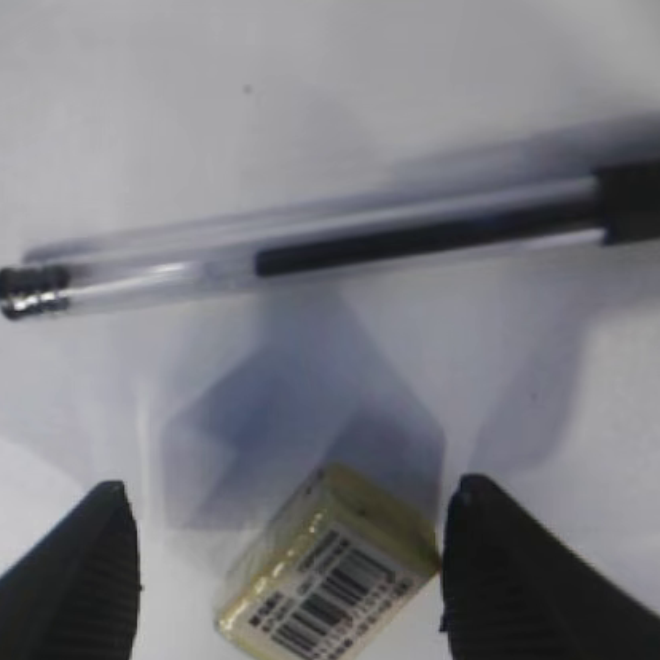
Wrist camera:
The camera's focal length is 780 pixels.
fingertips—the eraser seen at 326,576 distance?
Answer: 13 millimetres
